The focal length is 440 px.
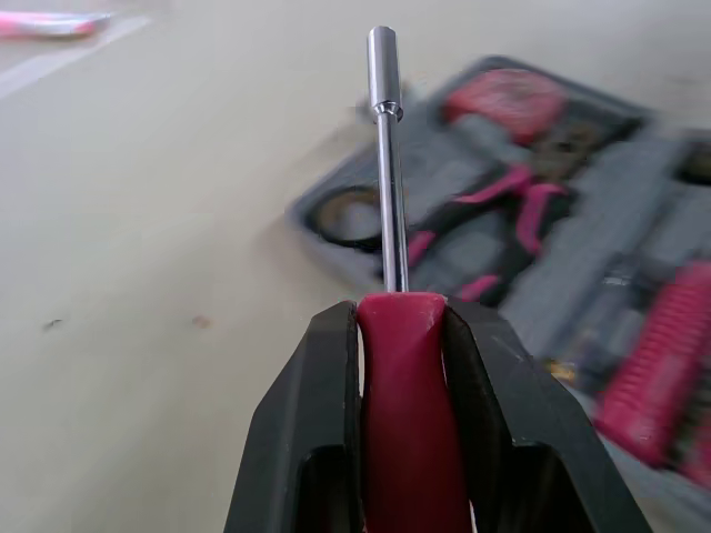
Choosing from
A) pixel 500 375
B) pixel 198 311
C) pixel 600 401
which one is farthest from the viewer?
pixel 198 311

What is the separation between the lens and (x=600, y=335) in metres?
0.162

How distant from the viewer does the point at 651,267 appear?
0.179 meters

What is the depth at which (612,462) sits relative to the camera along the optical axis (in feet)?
0.186

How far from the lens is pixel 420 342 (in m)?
0.085

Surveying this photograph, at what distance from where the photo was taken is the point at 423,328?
8.6 cm

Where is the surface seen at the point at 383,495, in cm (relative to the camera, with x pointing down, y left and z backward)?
(3.8, -0.5, -7.2)

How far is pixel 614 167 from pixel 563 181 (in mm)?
27

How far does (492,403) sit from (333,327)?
0.033 m

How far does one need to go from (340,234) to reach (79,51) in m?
0.338

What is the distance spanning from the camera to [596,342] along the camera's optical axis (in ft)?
0.525

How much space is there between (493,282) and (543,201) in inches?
2.07

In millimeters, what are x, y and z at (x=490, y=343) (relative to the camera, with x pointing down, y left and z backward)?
(13, -23, -74)

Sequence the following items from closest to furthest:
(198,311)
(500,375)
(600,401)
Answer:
1. (500,375)
2. (600,401)
3. (198,311)

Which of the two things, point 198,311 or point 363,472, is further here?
point 198,311

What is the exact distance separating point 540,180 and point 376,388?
169 millimetres

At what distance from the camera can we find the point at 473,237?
0.643ft

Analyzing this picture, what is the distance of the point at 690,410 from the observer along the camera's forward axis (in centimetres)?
14.9

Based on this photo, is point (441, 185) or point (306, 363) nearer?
point (306, 363)

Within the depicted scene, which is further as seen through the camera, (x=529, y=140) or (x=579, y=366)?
(x=529, y=140)

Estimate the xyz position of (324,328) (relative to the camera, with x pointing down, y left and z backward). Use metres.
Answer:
(0.012, 0.006, -0.083)

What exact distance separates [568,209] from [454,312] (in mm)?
142

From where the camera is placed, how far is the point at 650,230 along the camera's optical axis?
0.619 feet
